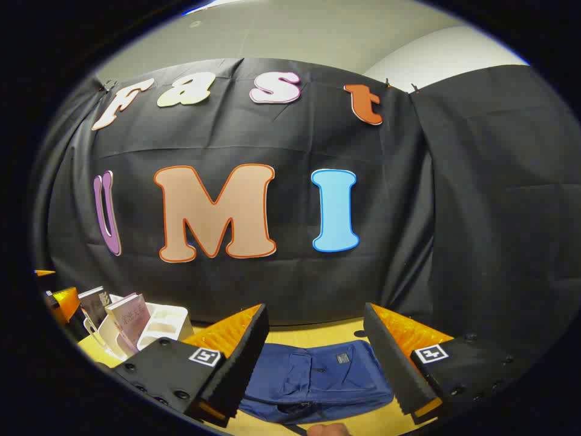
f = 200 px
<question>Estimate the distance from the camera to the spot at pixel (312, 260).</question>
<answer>around 58.6 centimetres</answer>
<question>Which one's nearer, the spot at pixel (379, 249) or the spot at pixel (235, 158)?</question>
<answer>the spot at pixel (235, 158)</answer>
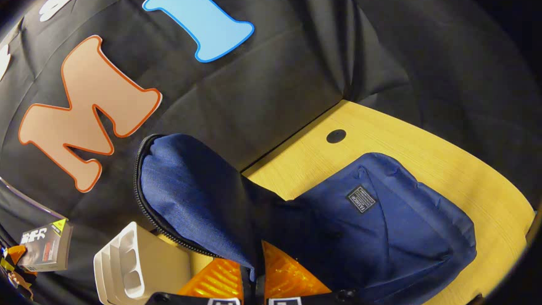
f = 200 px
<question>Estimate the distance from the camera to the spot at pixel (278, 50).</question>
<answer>around 40.9 centimetres</answer>
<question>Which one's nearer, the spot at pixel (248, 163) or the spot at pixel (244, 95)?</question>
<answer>the spot at pixel (244, 95)</answer>
